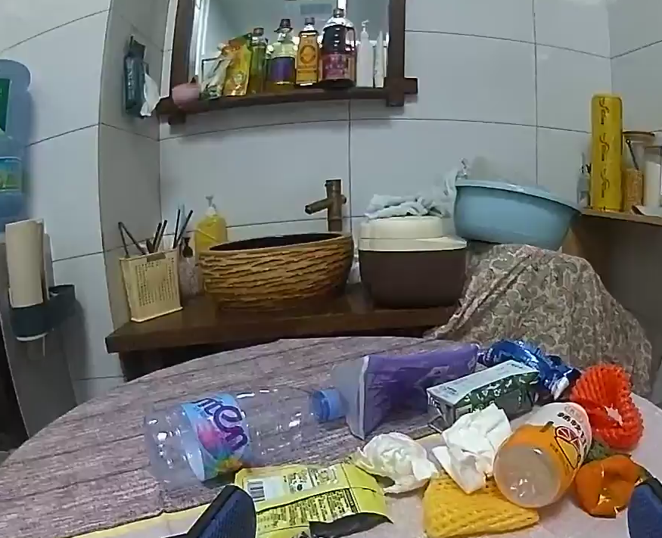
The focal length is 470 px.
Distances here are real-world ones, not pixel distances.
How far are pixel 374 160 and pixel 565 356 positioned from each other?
31.27 inches

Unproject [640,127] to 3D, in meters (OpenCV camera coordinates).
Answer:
(0.892, -0.478, 1.139)

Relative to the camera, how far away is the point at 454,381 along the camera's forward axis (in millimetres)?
445

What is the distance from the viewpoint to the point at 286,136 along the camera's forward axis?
1372mm

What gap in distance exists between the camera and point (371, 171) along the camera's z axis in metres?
1.385

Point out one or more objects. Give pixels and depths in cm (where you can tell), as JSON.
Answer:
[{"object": "yellow wrapper", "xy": [310, 501], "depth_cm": 32.2}, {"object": "clear bottle", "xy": [212, 433]}, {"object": "red foam net", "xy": [605, 410]}, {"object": "orange peel", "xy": [605, 484], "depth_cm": 28.4}, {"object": "crumpled tissue", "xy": [398, 461], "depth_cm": 33.9}, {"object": "juice bottle", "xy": [544, 455], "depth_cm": 27.3}]

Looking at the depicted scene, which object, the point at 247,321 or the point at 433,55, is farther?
the point at 433,55

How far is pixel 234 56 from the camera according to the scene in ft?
4.125

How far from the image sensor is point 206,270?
3.458 feet

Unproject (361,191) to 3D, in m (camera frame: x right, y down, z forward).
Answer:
(0.085, -0.233, 1.393)

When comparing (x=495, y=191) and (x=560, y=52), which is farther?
(x=560, y=52)

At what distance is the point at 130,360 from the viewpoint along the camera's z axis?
1039mm

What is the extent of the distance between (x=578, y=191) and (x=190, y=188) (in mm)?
1243

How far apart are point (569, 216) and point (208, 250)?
872 millimetres

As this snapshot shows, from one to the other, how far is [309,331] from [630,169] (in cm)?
102.5

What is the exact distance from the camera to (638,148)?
3.654 ft

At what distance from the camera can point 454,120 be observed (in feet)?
4.469

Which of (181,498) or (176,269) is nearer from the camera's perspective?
(181,498)
